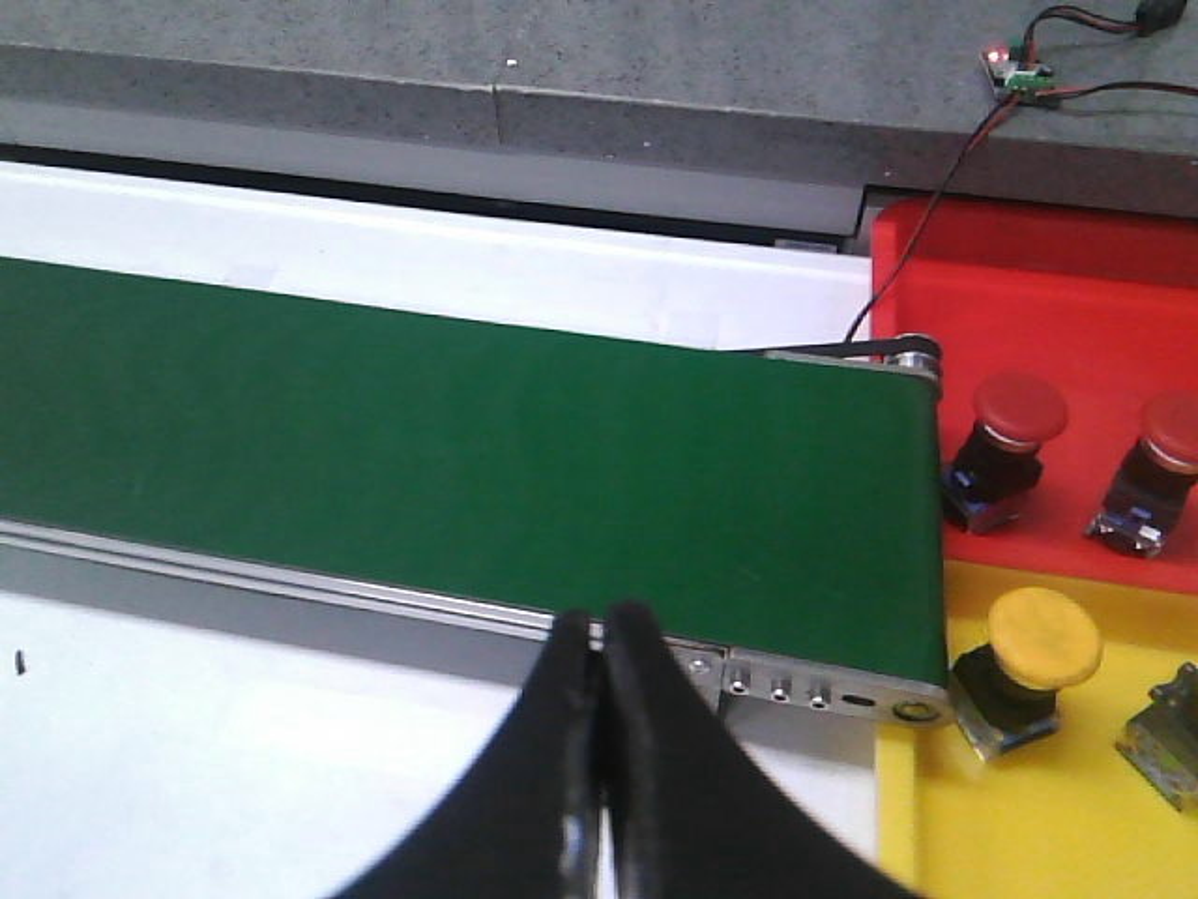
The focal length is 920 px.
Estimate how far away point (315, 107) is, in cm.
56.7
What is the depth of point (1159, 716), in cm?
34.8
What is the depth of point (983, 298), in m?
0.54
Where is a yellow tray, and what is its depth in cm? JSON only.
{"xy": [1058, 819], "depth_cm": 35.7}
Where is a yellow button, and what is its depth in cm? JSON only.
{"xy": [1045, 641], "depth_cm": 32.3}
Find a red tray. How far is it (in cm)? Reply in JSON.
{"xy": [1075, 298], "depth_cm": 54.1}
